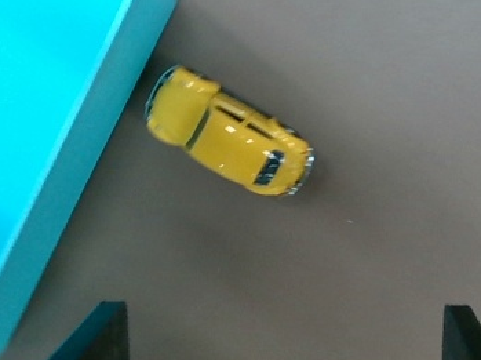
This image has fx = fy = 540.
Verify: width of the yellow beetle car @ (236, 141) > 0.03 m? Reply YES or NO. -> YES
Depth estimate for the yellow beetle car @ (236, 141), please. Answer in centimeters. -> 32.3 cm
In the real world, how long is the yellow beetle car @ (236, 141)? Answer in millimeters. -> 112 mm
